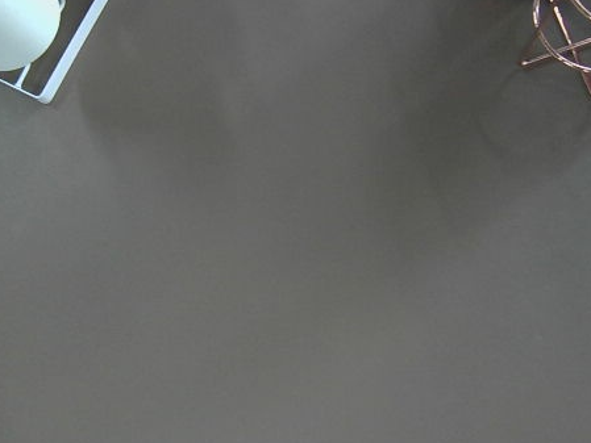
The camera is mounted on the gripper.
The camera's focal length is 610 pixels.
Please identify which of the point at <466, 362> and the point at <112, 45> is nearest the camera. The point at <466, 362>
Along the viewing direction, how far away is the point at <203, 306>? Say it as you would aloud. Forty-seven centimetres
What's the as-the-crow-flies distance from the point at <582, 79> to the point at <265, 417>? Say it as you would aloud. Thirty-five centimetres
What's the distance to the point at <224, 289> from the camera position? Say it as you would aloud. Forty-seven centimetres
Depth of the point at <265, 417> from the viewer? Say it as you would aloud. Forty-five centimetres
How far does the point at <582, 79> lie from the point of view of this shot? Say it as you would aloud. Forty-seven centimetres
The point at <145, 138> is how far from the camera? Say it as you would aloud. Forty-nine centimetres
Please estimate how far the point at <224, 289> lies from the point at <466, 362>. Say it as you would aloud. Nineteen centimetres
